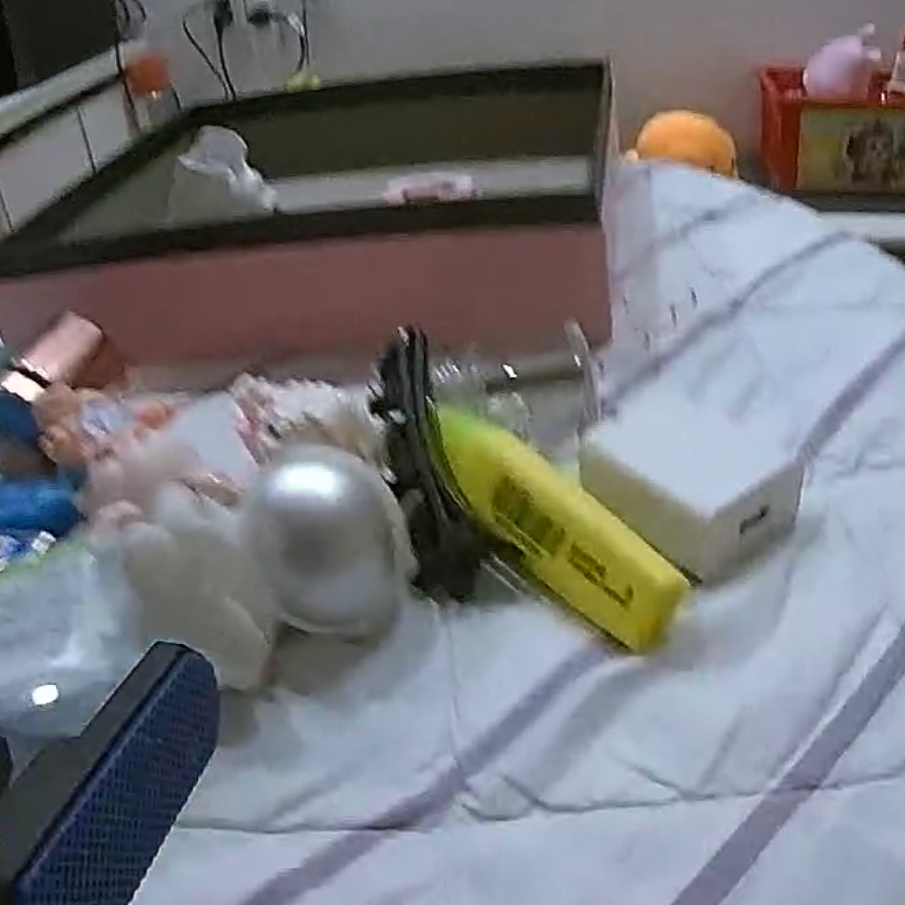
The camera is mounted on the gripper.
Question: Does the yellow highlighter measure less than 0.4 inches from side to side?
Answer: Nope

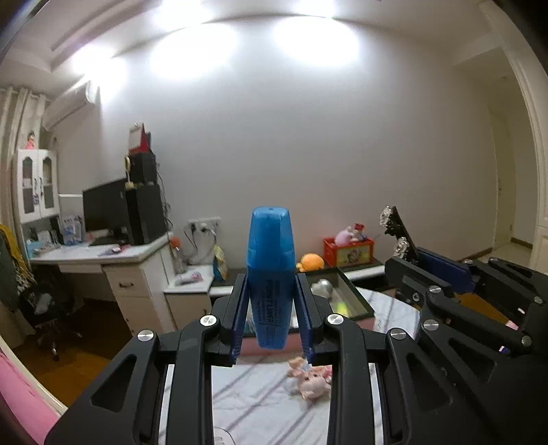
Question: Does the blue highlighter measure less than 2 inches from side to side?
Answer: Yep

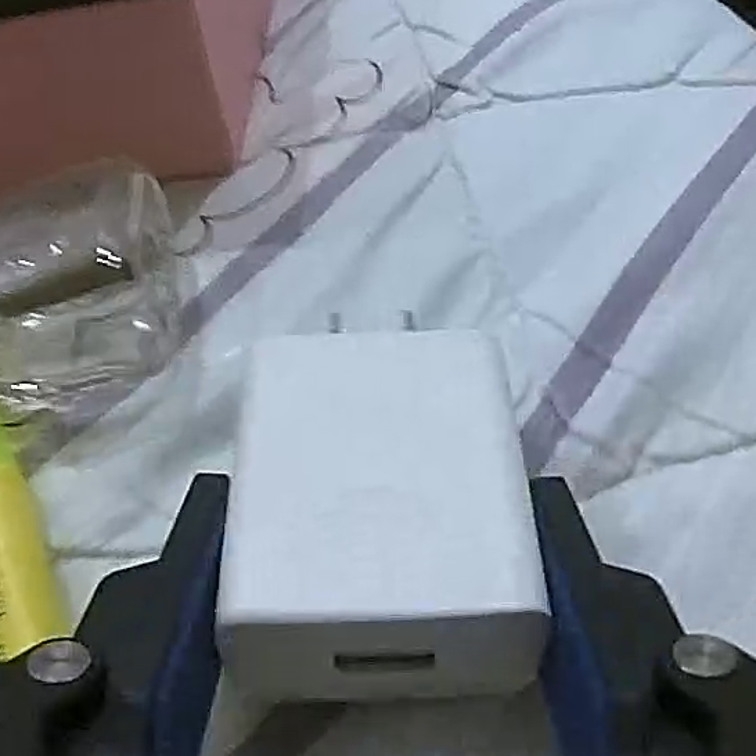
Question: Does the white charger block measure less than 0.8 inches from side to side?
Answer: Nope

